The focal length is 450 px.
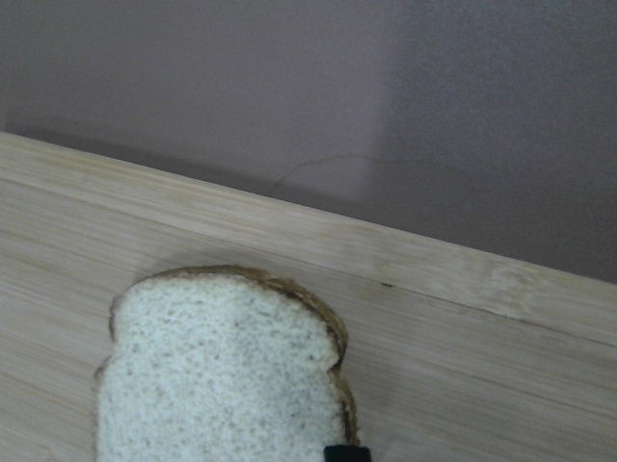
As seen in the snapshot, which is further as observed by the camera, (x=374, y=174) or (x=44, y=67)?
(x=44, y=67)

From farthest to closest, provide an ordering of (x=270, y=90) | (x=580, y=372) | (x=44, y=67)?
1. (x=44, y=67)
2. (x=270, y=90)
3. (x=580, y=372)

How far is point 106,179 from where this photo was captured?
18.4 cm

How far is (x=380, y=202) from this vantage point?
6.84 inches

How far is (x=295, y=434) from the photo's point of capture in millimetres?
153

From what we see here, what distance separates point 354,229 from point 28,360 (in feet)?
0.52

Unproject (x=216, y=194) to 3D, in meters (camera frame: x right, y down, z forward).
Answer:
(-0.036, -0.014, 0.174)

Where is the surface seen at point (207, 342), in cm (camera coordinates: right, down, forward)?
(-3.7, 4.1, 16.1)

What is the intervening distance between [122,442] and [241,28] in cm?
16.9

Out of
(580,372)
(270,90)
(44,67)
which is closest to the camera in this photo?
(580,372)

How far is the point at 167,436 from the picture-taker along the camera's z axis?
16.4 centimetres

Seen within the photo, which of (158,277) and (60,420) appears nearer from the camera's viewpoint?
(158,277)

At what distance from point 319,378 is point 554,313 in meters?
0.08

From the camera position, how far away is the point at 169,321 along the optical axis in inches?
6.46

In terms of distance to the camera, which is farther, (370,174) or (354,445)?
(370,174)

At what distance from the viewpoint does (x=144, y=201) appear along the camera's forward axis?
18.0cm

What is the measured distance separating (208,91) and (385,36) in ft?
0.25

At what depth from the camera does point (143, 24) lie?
19.4 cm

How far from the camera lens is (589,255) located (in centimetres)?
15.7

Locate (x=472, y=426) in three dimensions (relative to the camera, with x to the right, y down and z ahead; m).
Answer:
(0.057, 0.069, 0.155)

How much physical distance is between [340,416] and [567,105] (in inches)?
5.26

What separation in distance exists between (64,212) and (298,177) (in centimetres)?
10.1

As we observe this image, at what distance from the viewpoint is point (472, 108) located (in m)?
0.16
